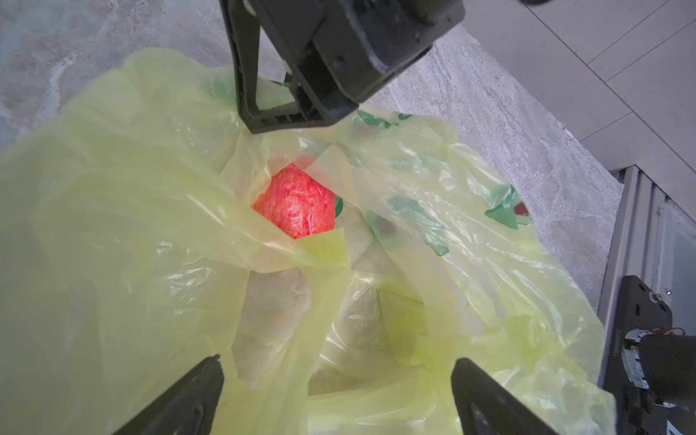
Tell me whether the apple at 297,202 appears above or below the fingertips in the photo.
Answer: above
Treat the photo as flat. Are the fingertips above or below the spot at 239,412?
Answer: above
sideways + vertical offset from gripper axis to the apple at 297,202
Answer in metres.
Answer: left by 0.030 and up by 0.022
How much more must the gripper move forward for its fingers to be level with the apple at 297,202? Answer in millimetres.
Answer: 105
